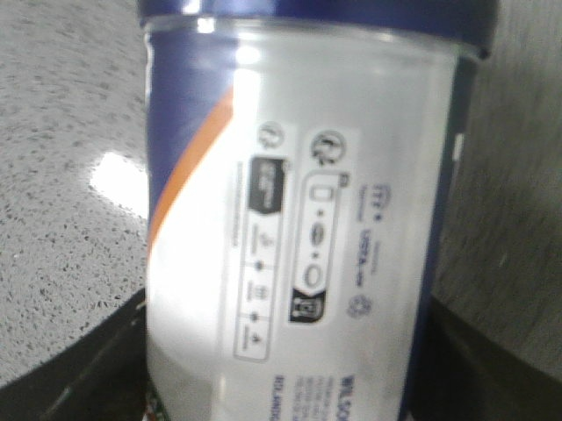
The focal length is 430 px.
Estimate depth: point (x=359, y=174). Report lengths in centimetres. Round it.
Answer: 7 centimeters.
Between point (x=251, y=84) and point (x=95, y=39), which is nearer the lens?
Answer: Point (x=251, y=84).
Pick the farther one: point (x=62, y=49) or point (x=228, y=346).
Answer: Point (x=62, y=49).
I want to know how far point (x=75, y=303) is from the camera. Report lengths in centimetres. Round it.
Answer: 22 centimeters.
